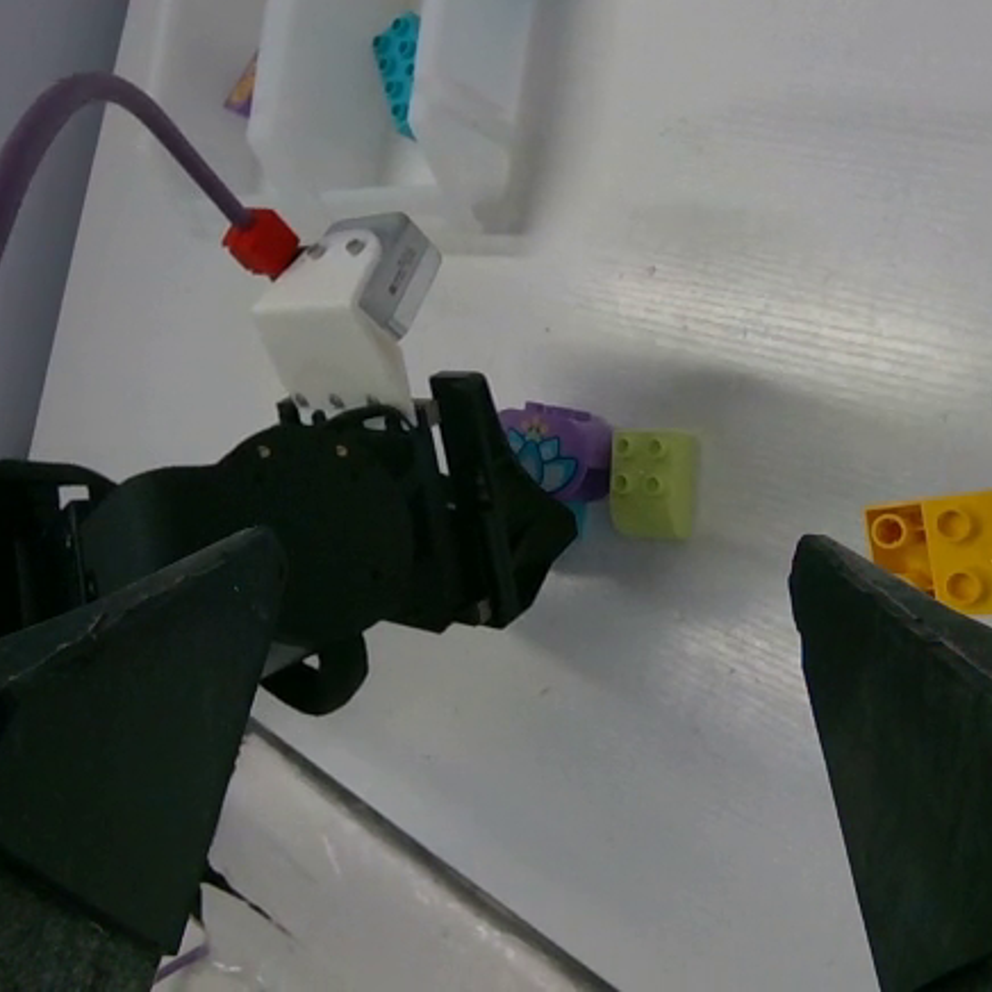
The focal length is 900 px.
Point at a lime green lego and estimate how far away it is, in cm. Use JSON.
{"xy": [654, 463], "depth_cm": 39.0}
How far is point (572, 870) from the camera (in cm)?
41.9
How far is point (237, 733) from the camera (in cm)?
13.3
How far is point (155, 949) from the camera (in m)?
0.11
